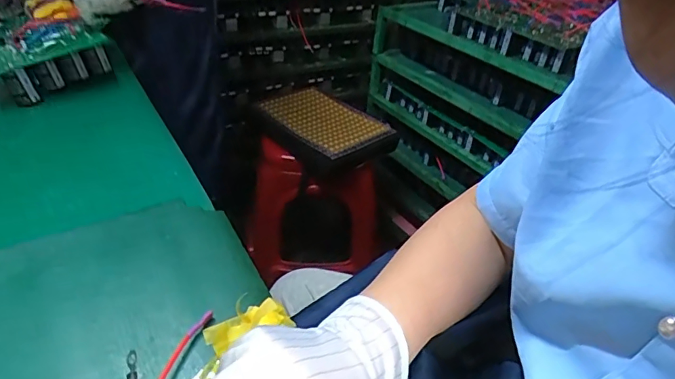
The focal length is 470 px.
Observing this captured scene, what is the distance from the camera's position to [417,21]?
1158 millimetres

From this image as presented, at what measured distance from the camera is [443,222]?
1.311 ft

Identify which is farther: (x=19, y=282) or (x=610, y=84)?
(x=19, y=282)

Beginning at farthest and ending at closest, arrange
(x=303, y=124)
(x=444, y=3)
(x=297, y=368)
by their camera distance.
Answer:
(x=444, y=3)
(x=303, y=124)
(x=297, y=368)

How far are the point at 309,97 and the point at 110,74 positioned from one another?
0.608 m

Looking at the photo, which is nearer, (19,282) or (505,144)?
(19,282)

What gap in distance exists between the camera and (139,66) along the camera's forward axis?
839 mm

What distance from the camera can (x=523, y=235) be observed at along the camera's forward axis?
33.7 centimetres

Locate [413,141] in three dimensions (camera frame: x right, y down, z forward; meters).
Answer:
(0.211, -0.135, 1.312)

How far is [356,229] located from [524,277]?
85.0 cm

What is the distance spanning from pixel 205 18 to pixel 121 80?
0.665 ft

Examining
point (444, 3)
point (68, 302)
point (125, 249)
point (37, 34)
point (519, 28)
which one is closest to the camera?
point (68, 302)

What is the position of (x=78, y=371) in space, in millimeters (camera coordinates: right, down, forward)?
(-181, 128, 329)

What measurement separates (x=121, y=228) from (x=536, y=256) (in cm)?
36.6

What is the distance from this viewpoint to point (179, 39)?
82.4 centimetres

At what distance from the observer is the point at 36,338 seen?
350 mm

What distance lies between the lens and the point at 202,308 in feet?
1.236

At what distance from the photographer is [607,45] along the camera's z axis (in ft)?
0.959

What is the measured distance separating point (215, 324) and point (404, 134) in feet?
3.342

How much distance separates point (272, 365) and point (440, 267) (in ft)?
0.547

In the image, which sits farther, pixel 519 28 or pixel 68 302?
pixel 519 28

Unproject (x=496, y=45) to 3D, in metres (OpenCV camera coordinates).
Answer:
(0.343, -0.312, 1.012)

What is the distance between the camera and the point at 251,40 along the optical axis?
1.458 meters
